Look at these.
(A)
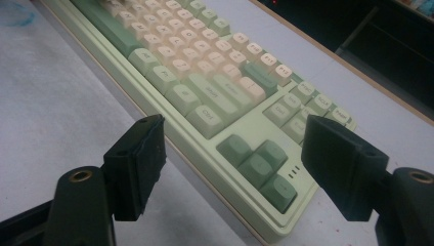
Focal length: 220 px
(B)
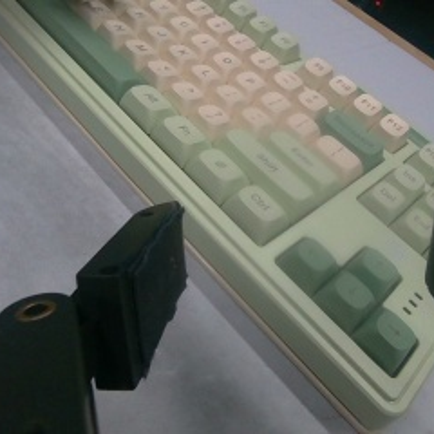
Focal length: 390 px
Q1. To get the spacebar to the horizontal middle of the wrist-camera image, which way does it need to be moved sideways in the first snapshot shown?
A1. Right.

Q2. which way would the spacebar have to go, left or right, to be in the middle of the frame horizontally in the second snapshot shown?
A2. Right.

